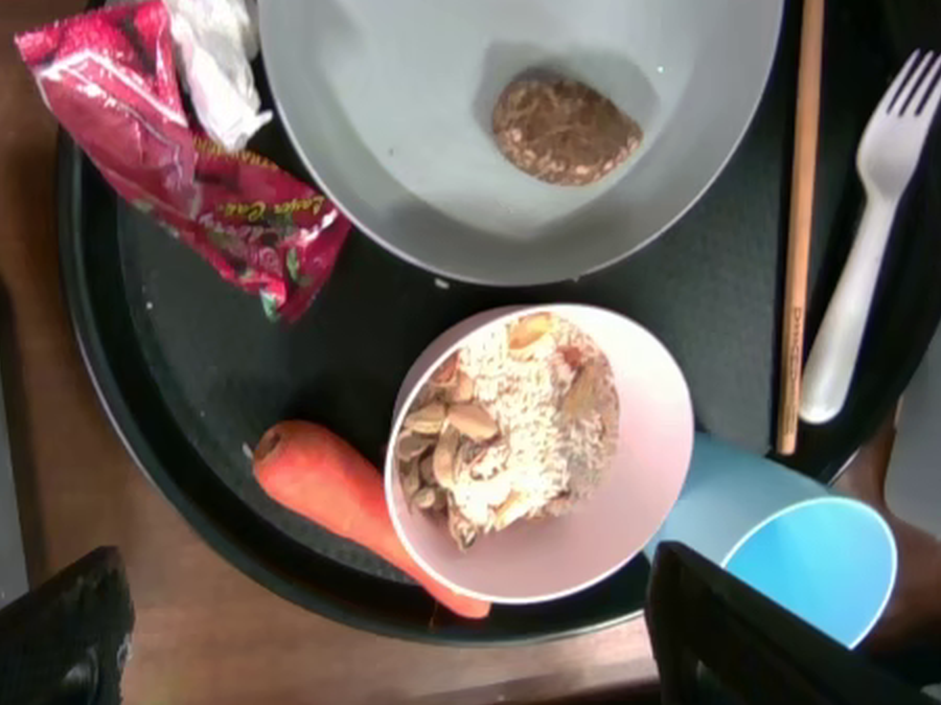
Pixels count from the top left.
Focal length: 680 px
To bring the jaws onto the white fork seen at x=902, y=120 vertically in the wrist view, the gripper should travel 3.1 centimeters up.
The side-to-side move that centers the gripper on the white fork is 21.0 centimeters right.
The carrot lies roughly 15.6 centimeters from the fingertips.
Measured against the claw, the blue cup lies right.
